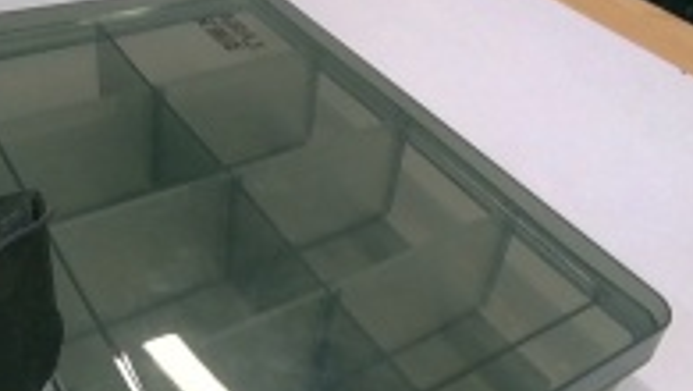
1. Is the gap between the camera and pixel (552,268) smaller than 4 inches? Return a boolean.
false
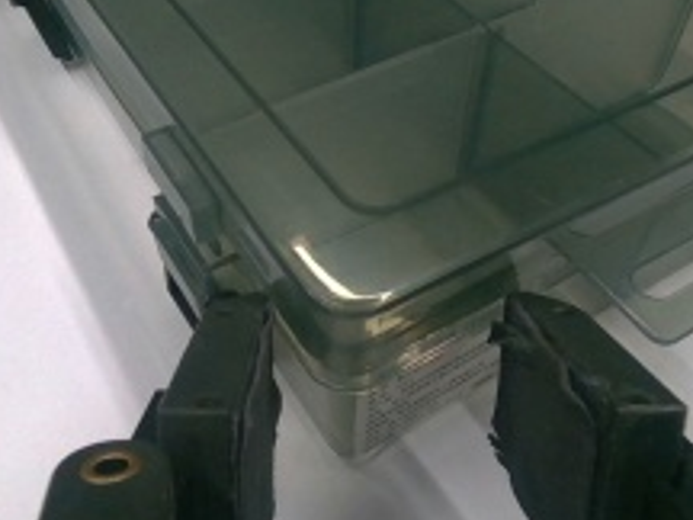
2. Is the gap between the camera and pixel (174,17) smaller than 10 inches? Return a boolean.
true
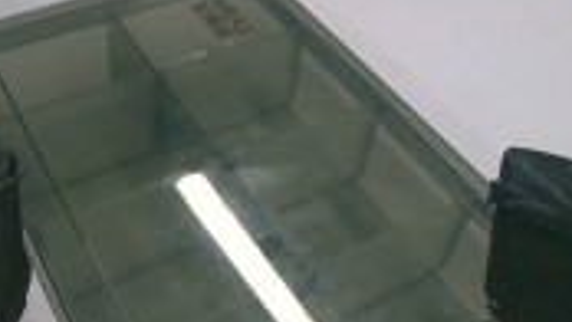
3. Is the gap between the camera and pixel (198,41) smaller than 20 inches? Return a boolean.
true
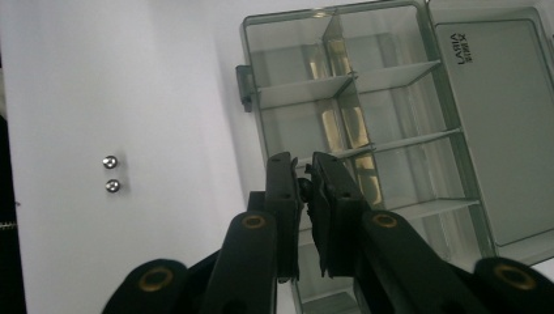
4. Is the gap between the camera and pixel (41,236) smaller than 5.5 inches? Return a boolean.
false
